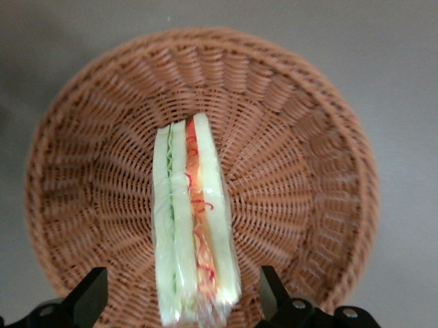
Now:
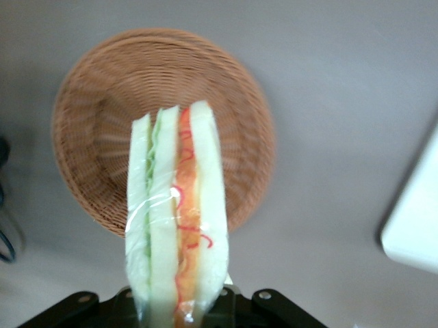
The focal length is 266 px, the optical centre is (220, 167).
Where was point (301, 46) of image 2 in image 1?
[424, 140]
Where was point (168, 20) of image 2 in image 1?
[269, 42]
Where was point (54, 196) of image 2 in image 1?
out of view
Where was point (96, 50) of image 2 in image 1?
[166, 39]
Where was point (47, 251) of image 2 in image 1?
out of view
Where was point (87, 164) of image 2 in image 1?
[72, 192]
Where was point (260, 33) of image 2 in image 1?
[380, 104]
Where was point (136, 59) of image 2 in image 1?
[212, 75]
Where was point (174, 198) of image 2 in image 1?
moved
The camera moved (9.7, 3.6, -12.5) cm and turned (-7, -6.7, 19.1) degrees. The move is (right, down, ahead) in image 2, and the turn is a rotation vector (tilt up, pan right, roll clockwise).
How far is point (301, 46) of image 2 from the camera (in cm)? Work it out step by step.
Match in image 1: (424, 140)
Lens distortion: small
Corrected for the turn = (424, 140) rotated by (7, 6.7, -19.1) degrees = (458, 21)
Parallax in x = 458 - 301 = 157 px
Pixels from centre = 458 - 220 = 238 px
Depth = (focal length × move right - pixels from centre × move ahead) / parallax = (266 × 9.7 - 238 × (-12.5)) / 157 = (2580.2 - (-2975)) / 157 = 5555.2 / 157 = 35.4 cm
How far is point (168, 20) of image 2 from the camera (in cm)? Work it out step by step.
Match in image 1: (269, 42)
Lens distortion: small
Corrected for the turn = (269, 42) rotated by (7, 6.7, -19.1) degrees = (252, -19)
Parallax in x = 252 - 168 = 84 px
Pixels from centre = 252 - 220 = 32 px
Depth = (focal length × move right - pixels from centre × move ahead) / parallax = (266 × 9.7 - 32 × (-12.5)) / 84 = (2580.2 - (-400)) / 84 = 2980.2 / 84 = 35.5 cm
